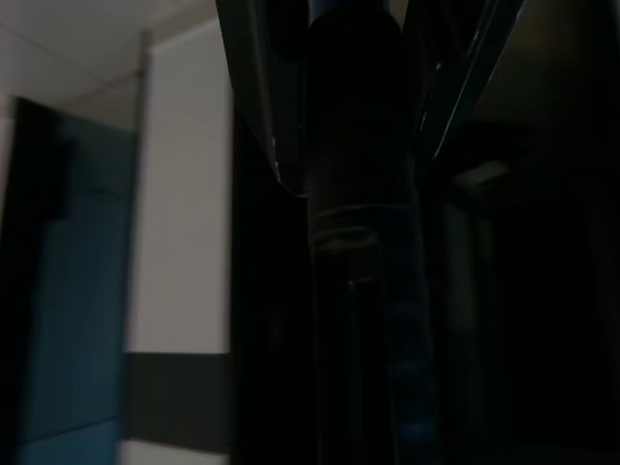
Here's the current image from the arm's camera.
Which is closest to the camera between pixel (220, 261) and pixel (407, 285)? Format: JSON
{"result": "pixel (407, 285)"}
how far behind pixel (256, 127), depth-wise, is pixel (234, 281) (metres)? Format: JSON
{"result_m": 0.627}
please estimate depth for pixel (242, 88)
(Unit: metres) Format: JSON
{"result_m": 0.069}
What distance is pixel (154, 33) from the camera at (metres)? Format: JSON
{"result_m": 0.921}
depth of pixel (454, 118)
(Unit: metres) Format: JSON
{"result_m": 0.073}
